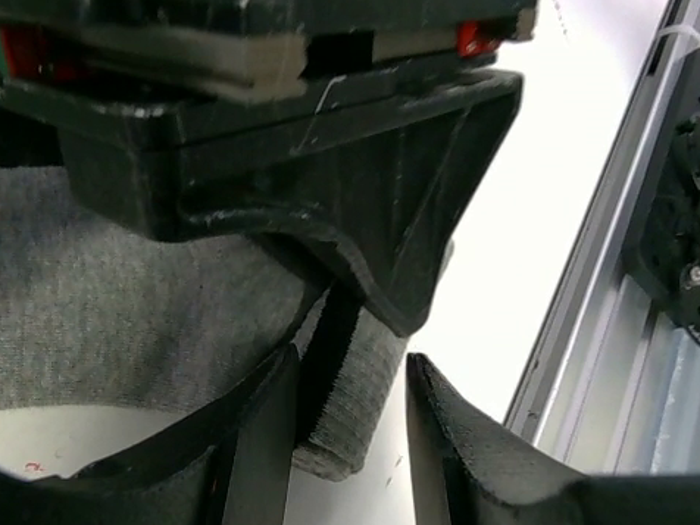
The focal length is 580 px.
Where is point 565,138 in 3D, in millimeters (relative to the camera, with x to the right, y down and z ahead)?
(109, -62, 290)

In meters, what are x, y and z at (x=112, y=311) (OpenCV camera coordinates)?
(-0.064, 0.013, 0.158)

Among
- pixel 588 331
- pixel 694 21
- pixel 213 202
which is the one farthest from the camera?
pixel 694 21

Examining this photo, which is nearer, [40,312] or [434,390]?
[434,390]

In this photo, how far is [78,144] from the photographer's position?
0.248 feet

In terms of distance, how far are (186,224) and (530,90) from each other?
0.254 meters

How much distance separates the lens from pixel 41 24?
3.05 inches

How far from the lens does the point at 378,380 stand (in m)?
0.161

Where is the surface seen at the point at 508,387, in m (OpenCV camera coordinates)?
(0.063, 0.049, 0.223)

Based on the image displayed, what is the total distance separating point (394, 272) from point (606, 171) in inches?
8.21

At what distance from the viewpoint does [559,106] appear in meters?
0.296

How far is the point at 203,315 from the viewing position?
6.58 inches

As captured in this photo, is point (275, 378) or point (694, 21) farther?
point (694, 21)

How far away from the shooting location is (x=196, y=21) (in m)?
0.063

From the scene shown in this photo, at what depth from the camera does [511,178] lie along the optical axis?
0.853 ft

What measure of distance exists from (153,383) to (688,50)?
40.1 cm

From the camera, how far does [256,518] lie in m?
0.099

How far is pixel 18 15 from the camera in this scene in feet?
0.246

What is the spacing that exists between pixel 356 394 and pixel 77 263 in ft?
0.273

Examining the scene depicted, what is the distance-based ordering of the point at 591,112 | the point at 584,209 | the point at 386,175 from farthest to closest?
the point at 591,112
the point at 584,209
the point at 386,175

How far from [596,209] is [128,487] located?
10.79 inches

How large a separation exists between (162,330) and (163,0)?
113 millimetres
